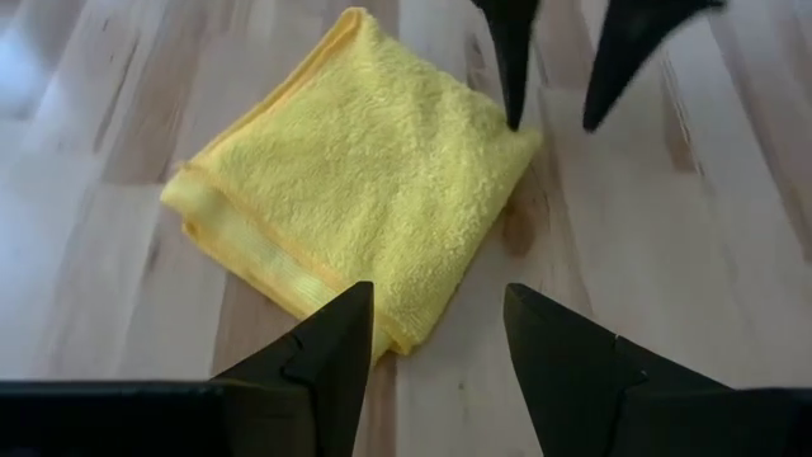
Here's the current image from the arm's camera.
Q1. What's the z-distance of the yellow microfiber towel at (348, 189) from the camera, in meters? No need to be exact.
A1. 0.22 m

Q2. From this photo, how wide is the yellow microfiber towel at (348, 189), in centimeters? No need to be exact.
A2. 15 cm

